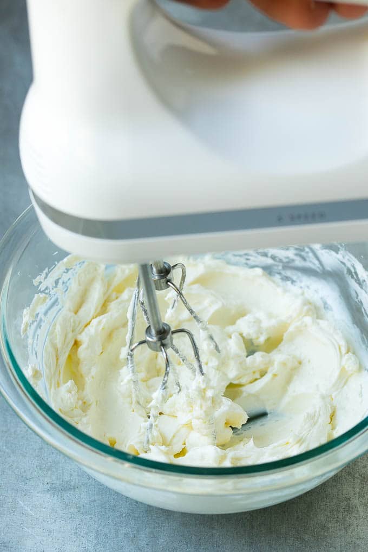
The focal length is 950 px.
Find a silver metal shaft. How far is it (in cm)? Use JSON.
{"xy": [151, 300], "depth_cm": 59.2}
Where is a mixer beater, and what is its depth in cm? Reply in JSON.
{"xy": [160, 331], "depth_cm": 62.8}
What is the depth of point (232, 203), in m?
0.501
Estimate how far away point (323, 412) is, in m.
0.701
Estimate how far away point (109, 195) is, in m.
0.494
